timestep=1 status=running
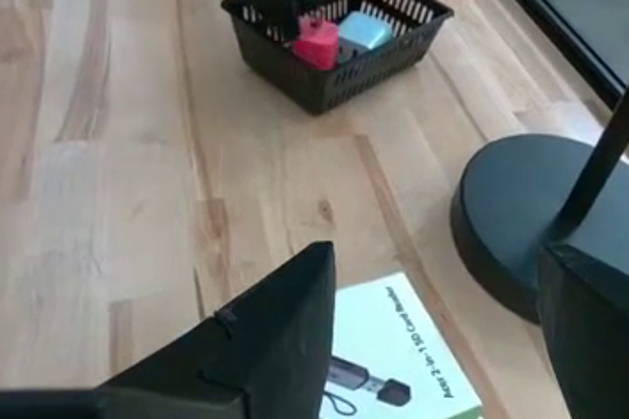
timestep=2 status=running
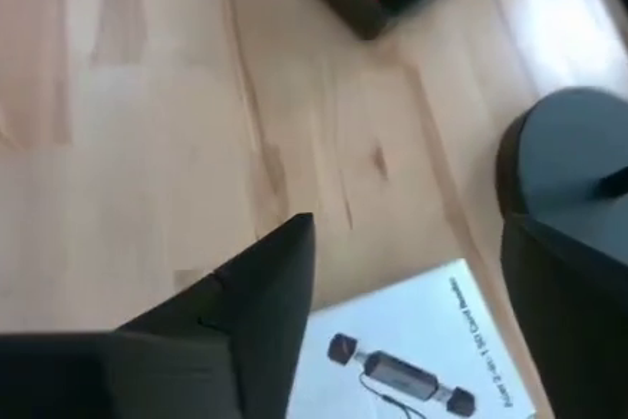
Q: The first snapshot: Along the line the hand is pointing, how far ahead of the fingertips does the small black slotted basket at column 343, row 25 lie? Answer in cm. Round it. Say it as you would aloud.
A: forty centimetres
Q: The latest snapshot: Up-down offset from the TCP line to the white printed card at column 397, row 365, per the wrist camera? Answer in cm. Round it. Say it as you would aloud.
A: down: twelve centimetres
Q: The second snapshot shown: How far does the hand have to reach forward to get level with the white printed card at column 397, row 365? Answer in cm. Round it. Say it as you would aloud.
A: eight centimetres
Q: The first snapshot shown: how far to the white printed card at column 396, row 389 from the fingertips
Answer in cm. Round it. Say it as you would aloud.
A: seventeen centimetres
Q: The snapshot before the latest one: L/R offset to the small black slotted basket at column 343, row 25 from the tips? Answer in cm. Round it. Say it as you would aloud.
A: left: five centimetres
